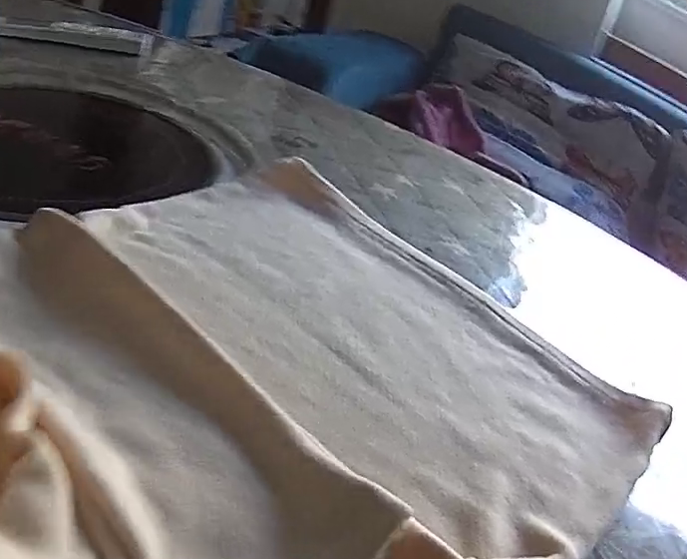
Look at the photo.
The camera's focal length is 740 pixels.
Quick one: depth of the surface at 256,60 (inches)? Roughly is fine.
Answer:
58 inches
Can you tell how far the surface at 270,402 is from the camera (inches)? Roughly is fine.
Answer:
10 inches
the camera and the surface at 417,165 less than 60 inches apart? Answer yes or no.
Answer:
yes
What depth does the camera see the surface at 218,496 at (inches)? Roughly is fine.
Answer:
9 inches
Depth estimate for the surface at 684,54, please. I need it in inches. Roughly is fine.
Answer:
94 inches
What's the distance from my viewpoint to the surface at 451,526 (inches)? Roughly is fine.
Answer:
10 inches
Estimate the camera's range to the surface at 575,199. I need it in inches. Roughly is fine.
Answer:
67 inches
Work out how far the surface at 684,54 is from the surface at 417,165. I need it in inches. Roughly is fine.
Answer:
88 inches
